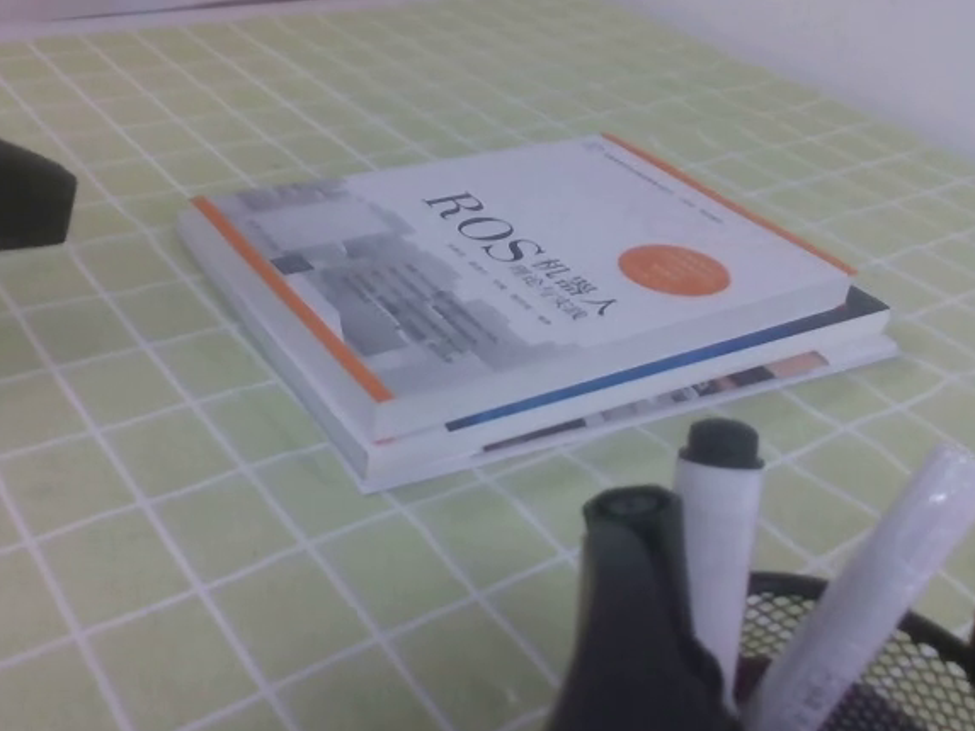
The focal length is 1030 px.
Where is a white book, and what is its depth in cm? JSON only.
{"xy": [448, 291], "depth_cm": 44.3}
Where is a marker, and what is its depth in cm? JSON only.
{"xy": [860, 609], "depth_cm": 20.7}
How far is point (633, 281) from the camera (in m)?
0.47
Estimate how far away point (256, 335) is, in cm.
45.3
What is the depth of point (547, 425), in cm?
42.0
